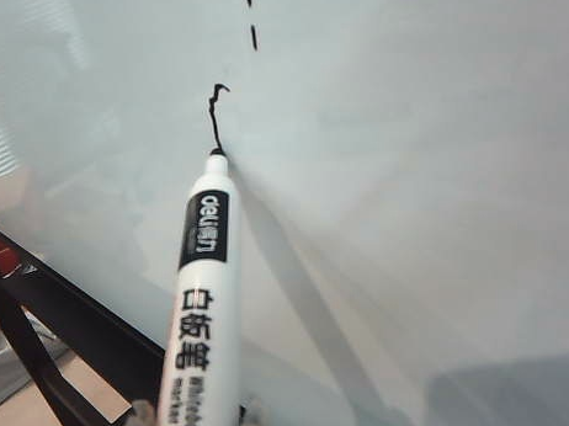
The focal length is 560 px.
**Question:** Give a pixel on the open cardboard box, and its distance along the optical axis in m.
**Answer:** The camera can't see the open cardboard box from here.

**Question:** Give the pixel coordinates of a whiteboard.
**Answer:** [439, 161]

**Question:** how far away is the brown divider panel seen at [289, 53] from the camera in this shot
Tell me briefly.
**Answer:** I can't find the brown divider panel in this picture.

